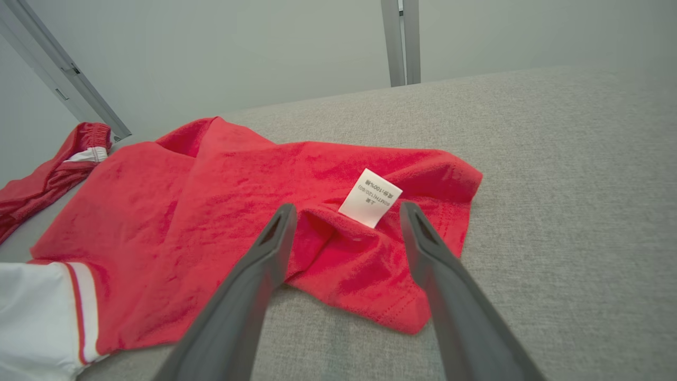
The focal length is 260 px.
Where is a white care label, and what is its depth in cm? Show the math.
Location: (370, 197)
Edge pixels: (357, 220), (384, 179)
Span in the image = √((384 − 357)² + (220 − 179)²) = 49 px
Actual span ≈ 3.0 cm
Depth = focal length × actual span ÷ span in the image = 260 × 3.0 ÷ 49 = 15.9 cm
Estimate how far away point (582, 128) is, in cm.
21.0
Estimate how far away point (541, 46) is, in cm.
53.6
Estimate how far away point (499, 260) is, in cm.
15.0
